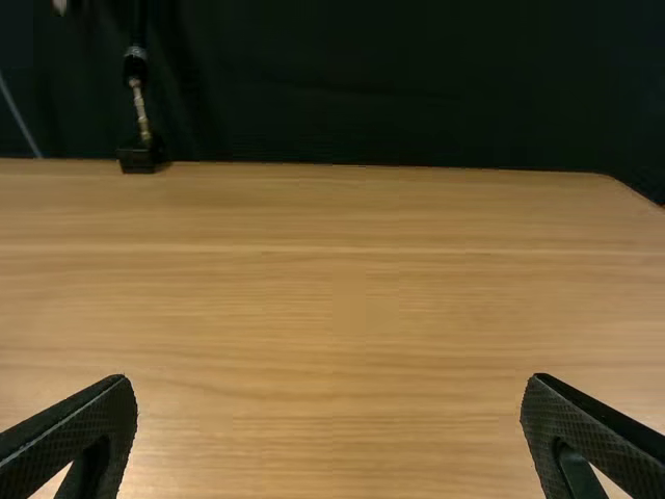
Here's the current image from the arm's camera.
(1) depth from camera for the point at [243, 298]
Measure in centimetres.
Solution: 34.7 centimetres
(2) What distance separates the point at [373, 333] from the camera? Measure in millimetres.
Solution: 318 millimetres
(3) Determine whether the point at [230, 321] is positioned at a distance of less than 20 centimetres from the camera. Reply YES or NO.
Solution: NO
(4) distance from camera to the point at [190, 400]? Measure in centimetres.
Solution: 26.0 centimetres
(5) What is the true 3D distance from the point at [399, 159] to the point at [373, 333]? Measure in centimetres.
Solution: 47.1 centimetres
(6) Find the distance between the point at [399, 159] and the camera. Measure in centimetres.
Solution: 71.9 centimetres
